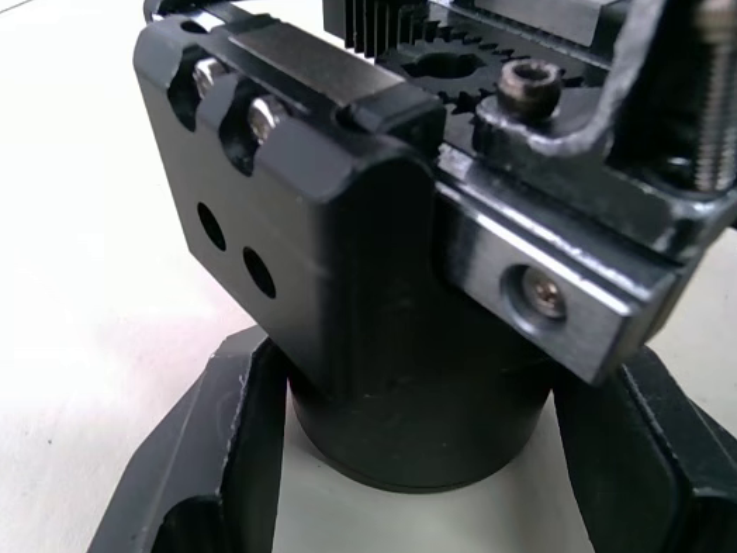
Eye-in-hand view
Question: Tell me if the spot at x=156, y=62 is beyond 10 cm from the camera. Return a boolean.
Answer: false

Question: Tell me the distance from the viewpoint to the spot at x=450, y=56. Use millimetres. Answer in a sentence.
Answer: The estimated depth of the spot at x=450, y=56 from the camera is 69 mm.

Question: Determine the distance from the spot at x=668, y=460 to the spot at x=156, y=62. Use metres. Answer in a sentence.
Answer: The distance of the spot at x=668, y=460 from the spot at x=156, y=62 is about 0.073 m.

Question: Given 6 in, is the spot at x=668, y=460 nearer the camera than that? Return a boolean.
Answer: true

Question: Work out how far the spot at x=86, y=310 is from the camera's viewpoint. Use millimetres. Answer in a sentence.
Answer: From the lens, the spot at x=86, y=310 is about 118 mm away.

